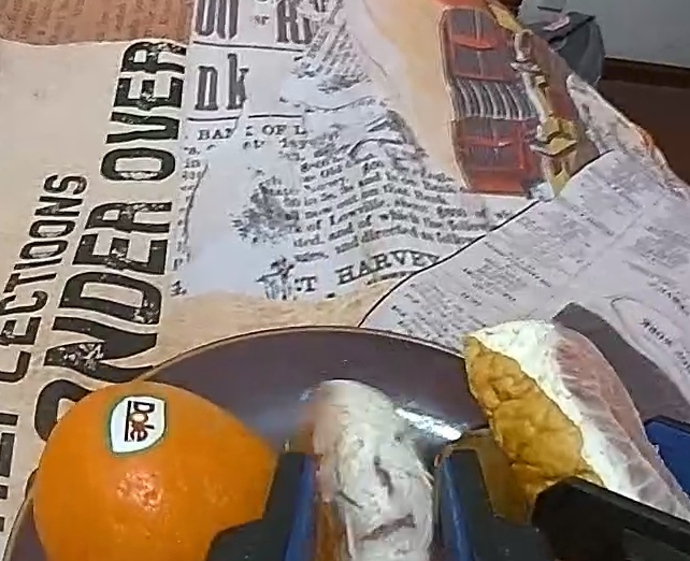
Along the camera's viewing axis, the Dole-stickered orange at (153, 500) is 131 mm out.
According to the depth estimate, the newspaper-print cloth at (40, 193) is 315 mm from the camera.
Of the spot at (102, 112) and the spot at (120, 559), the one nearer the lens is the spot at (120, 559).
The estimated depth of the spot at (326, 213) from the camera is 321 mm.
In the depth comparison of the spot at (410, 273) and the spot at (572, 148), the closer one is the spot at (410, 273).
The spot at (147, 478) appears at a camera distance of 133 mm.
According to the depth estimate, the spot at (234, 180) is 337 mm from the camera.
